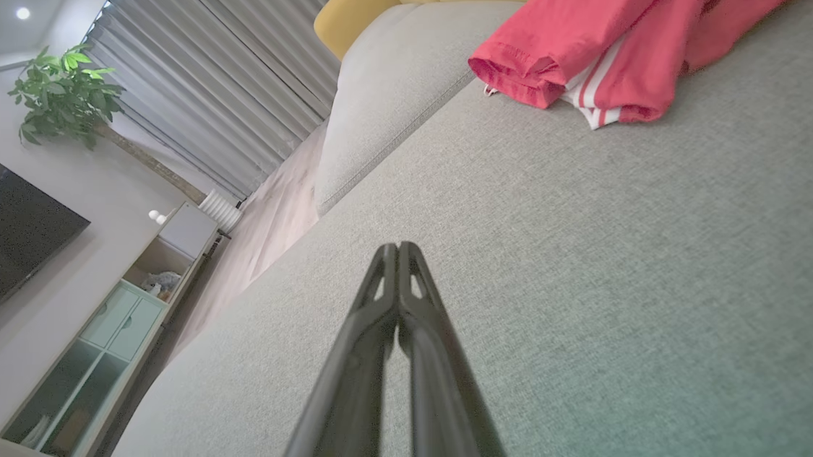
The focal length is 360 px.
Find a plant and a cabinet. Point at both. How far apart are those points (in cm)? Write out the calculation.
Plant: pixel (65, 92), depth ≈ 265.9 cm
Cabinet: pixel (120, 328), depth ≈ 198.3 cm
Offset across the image ≈ 190.6 cm
Depth offset = 265.9 - 198.3 = 67.6 cm
Total distance = sqrt(offset across the image^2 + depth offset^2) = sqrt(190.6^2 + 67.6^2) = 202.2 cm
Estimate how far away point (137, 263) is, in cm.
263.6
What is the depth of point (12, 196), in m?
2.165
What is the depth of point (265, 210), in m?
2.878
